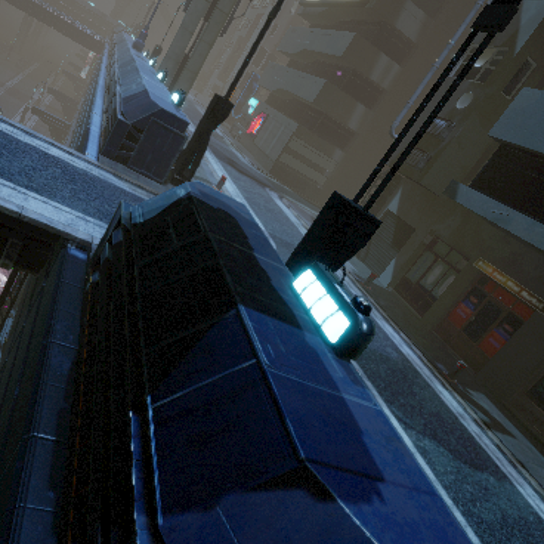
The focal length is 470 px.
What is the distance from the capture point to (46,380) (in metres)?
5.03

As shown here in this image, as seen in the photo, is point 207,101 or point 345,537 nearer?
point 345,537

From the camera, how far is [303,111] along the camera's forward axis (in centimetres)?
3304

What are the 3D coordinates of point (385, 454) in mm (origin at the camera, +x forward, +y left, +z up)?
(3392, -756, -1251)

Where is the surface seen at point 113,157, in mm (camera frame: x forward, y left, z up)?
(13069, 4593, 3303)

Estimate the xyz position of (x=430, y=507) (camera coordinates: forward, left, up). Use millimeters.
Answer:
(3157, -983, -1486)

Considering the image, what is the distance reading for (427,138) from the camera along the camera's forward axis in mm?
18730

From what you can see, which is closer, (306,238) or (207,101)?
(306,238)

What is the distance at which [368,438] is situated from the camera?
3454mm

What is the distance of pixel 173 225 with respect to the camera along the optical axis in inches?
231

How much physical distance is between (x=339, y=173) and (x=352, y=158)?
1.26 meters

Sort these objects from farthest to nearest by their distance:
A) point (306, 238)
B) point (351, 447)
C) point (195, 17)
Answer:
point (195, 17) > point (306, 238) > point (351, 447)

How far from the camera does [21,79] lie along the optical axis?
221 ft

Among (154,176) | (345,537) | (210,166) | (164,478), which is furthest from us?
(210,166)

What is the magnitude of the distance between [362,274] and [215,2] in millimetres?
17570

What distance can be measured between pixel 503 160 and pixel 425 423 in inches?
317

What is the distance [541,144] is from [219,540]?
13.3m

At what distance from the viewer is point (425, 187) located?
60.5 feet

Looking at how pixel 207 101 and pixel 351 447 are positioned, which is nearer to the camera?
pixel 351 447

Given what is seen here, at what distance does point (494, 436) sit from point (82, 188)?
10980mm

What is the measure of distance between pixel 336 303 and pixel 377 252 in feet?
55.3

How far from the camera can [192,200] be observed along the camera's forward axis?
6293 mm

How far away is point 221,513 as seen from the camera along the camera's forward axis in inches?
106
